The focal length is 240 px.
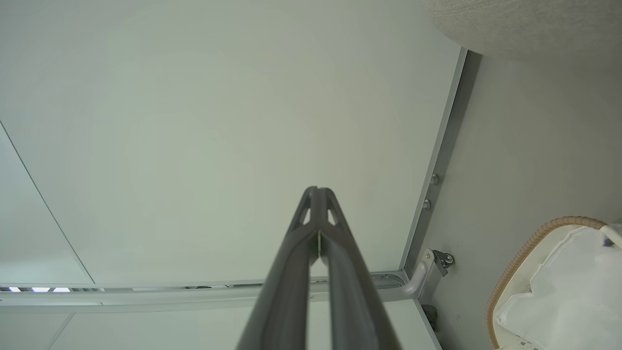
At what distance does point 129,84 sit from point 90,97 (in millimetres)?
106

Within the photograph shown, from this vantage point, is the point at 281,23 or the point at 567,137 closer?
the point at 567,137

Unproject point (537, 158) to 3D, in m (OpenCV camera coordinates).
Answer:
(0.459, -0.032, 0.465)

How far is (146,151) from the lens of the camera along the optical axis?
2.054 ft

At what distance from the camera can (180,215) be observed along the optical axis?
2.398 feet

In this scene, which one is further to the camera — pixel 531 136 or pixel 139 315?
pixel 139 315

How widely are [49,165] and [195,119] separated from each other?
0.422 meters

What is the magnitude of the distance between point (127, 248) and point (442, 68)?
108.7cm

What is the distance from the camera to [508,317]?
39.2 centimetres

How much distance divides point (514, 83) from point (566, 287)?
1.367 feet

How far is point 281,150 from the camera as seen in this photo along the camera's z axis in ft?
2.201

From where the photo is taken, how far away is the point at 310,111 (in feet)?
2.051

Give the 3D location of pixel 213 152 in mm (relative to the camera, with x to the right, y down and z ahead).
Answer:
(-266, -59, 652)

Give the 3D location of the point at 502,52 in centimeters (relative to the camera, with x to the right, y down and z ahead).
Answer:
(20.9, -13.3, 25.0)

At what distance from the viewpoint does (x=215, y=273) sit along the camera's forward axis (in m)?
0.863

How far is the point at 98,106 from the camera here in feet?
1.842

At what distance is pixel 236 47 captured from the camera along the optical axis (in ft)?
1.786

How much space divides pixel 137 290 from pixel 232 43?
89.8 cm

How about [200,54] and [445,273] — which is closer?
[200,54]

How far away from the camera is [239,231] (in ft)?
2.567

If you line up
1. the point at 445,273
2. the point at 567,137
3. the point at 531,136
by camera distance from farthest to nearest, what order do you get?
the point at 445,273 > the point at 531,136 > the point at 567,137

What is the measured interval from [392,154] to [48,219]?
1.045m

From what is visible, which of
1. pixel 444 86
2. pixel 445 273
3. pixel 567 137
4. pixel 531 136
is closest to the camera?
pixel 567 137
